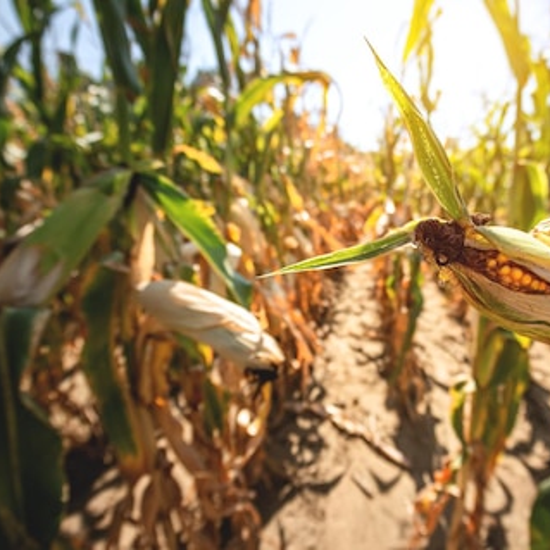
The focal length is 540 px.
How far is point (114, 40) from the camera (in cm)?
76.5
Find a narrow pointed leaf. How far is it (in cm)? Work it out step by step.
Pixel: (107, 366)
Edge pixels: (95, 268), (126, 471)
Apparent span = sqrt((126 - 95)^2 + (471 - 268)^2) = 205 px
Real span: about 27.2 cm
Distance = focal length * real span / apparent span = 540 * 27.2 / 205 = 71.6 cm
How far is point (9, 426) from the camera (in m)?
0.553
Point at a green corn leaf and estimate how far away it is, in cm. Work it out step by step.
Pixel: (426, 149)
Edge pixels: (371, 45), (468, 225)
Apparent span = sqrt((468 - 371)^2 + (225 - 45)^2) = 204 px
Real span: about 12.2 cm
Distance = focal length * real span / apparent span = 540 * 12.2 / 204 = 32.3 cm
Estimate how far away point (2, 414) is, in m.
0.552
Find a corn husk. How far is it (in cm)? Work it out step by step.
Pixel: (211, 323)
Edge pixels: (140, 288), (283, 359)
Apparent span = sqrt((283 - 140)^2 + (359 - 288)^2) = 160 px
Real span: about 18.2 cm
Distance = focal length * real span / apparent span = 540 * 18.2 / 160 = 61.4 cm
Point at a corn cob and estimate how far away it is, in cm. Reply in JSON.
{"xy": [549, 295], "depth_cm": 38.3}
